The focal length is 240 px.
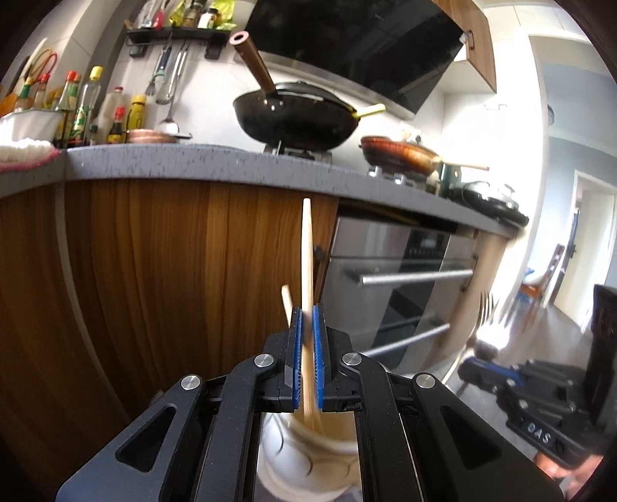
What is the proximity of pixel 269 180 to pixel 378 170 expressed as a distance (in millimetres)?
367

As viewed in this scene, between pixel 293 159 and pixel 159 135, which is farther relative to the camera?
pixel 159 135

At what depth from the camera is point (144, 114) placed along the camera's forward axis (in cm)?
56.8

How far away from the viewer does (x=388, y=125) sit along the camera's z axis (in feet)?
3.332

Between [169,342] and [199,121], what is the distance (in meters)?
0.739

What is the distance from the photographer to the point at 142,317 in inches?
12.65

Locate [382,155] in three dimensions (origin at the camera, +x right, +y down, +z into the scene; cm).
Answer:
(25.5, -34.5, 74.6)

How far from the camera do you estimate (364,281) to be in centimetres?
43.6

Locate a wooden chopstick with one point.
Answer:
(307, 247)

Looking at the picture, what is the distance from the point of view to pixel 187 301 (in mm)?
350

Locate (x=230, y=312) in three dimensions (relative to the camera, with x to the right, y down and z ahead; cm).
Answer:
(-13.7, 10.0, 39.1)

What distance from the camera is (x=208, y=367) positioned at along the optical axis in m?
0.412

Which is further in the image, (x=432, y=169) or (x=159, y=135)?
(x=432, y=169)

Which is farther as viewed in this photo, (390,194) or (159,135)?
(159,135)

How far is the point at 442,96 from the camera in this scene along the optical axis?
108.6 cm

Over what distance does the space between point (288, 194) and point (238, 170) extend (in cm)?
9.5

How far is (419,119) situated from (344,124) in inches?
34.15

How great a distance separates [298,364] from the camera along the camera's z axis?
0.081m
